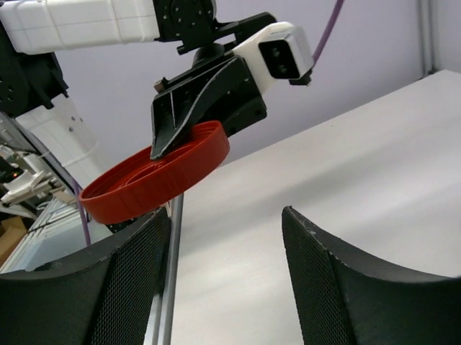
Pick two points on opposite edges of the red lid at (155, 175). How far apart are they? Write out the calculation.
Physical size ~ 10.1 cm
Edges: (91, 213), (225, 134)
Apparent size = sqrt((225 - 91)**2 + (213 - 134)**2) = 156 px
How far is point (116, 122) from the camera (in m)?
0.74
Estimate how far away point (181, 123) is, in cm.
25.6
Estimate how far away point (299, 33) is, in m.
0.25
